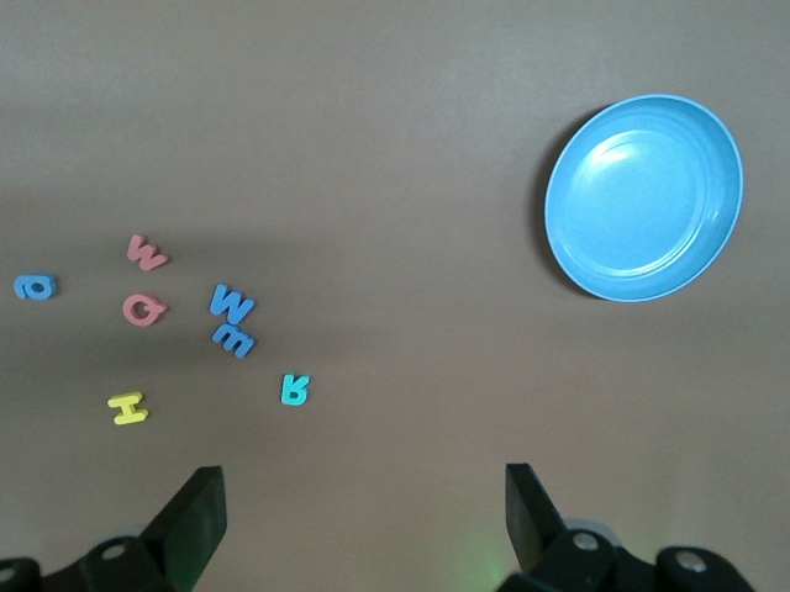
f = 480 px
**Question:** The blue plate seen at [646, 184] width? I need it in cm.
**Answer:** 19.6 cm

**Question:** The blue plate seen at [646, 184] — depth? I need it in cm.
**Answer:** 47.0 cm

